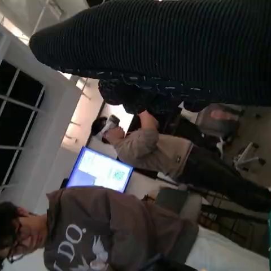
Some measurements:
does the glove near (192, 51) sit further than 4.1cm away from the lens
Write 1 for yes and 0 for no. 1
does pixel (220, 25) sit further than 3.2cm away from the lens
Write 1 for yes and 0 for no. 1
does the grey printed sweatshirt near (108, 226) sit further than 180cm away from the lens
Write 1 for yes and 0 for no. 0
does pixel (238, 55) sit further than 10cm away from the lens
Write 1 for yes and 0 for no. 0
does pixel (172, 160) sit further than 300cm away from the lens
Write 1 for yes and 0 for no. 0
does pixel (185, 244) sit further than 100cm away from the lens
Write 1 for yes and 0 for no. 0
